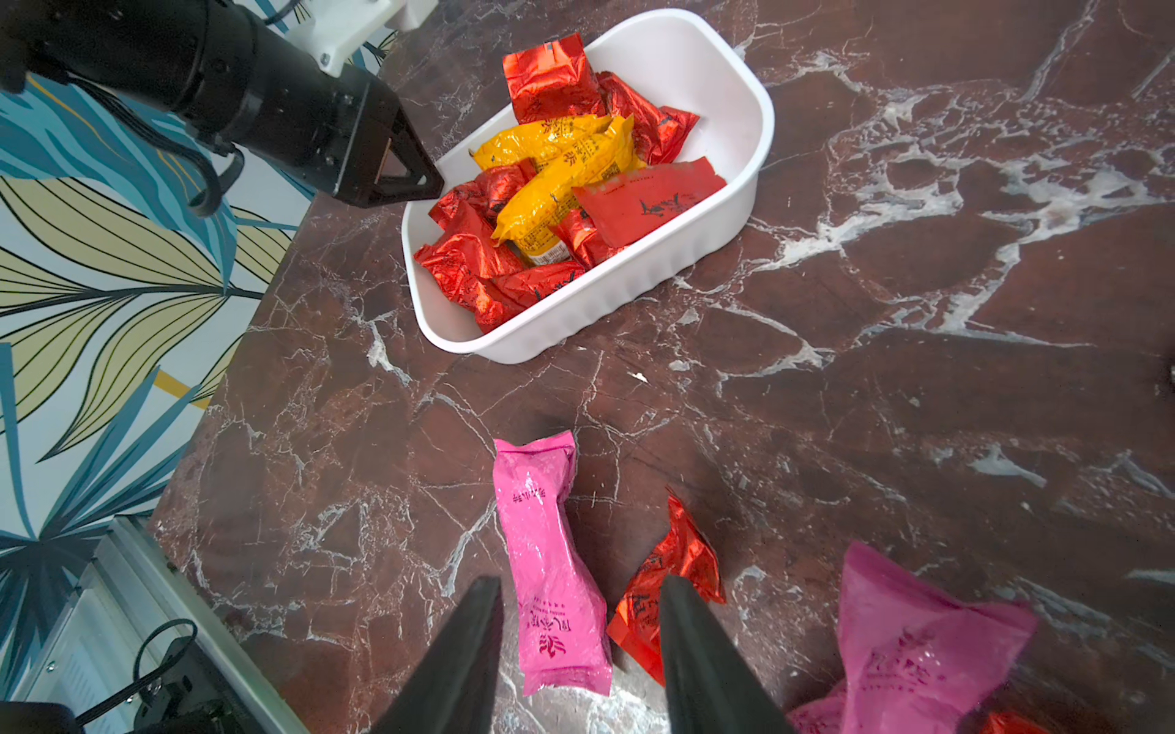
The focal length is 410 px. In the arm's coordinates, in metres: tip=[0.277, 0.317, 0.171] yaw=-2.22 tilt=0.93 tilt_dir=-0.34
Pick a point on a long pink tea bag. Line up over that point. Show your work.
Long pink tea bag: at (546, 559)
Spot straight below the gripper: (686, 570)
Error right in the picture ~ -0.072 m
Error up in the picture ~ 0.004 m
Picture right, in the arm's axes = (cos(yaw), sin(yaw)) = (cos(-2.22), sin(-2.22)) = (-0.605, -0.797)
Picture up, in the arm's axes = (-sin(yaw), cos(yaw)) = (0.797, -0.605)
Move = error right * picture right + error up * picture up = -0.072 * (-0.605, -0.797) + 0.004 * (0.797, -0.605) = (0.047, 0.055) m
New position = tip + move = (0.277, 0.317) + (0.047, 0.055) = (0.324, 0.372) m
Length of the move = sqrt(0.047**2 + 0.055**2) = 0.072 m
Lined up already (within 0.02 m)? 0.072 >= 0.02, so no
